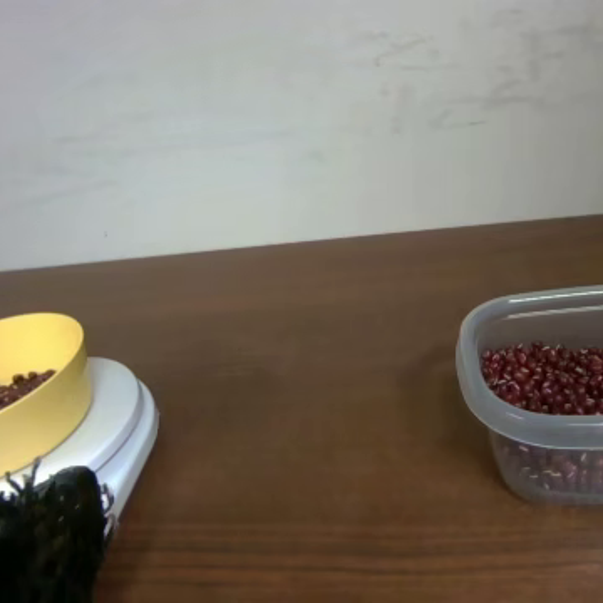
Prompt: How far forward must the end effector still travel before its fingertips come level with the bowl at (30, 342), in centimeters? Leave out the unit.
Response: 24.6

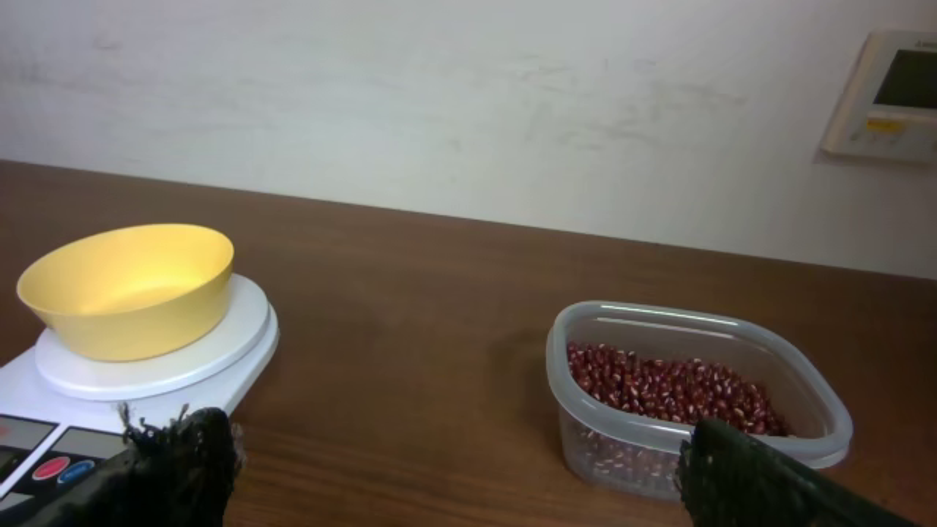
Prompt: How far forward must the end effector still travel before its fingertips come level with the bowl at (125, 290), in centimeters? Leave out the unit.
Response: 23.8

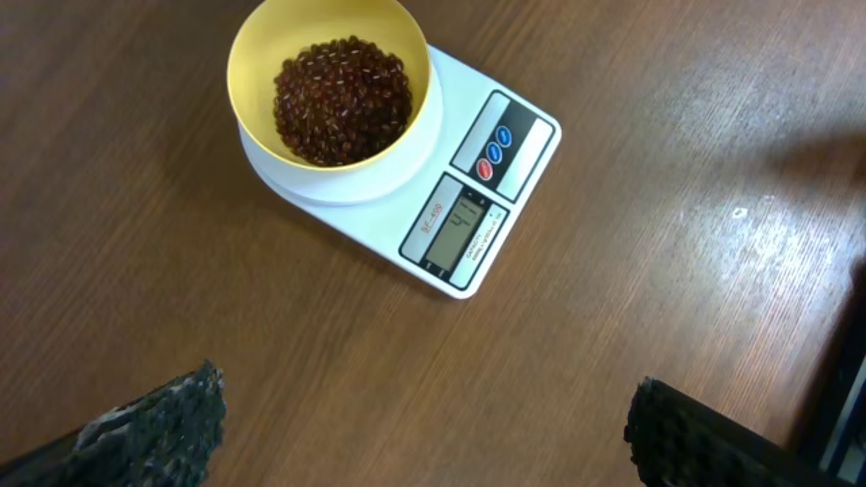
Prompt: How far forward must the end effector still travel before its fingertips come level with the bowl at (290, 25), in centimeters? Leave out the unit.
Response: 24.4

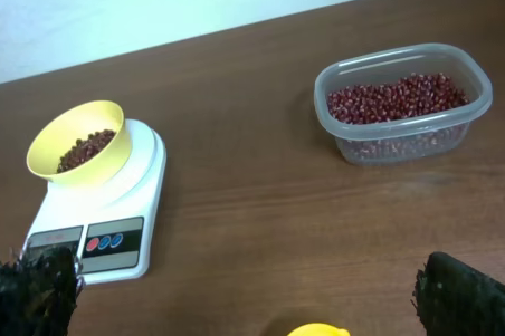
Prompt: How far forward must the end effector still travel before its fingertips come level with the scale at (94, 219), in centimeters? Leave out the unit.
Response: 25.5

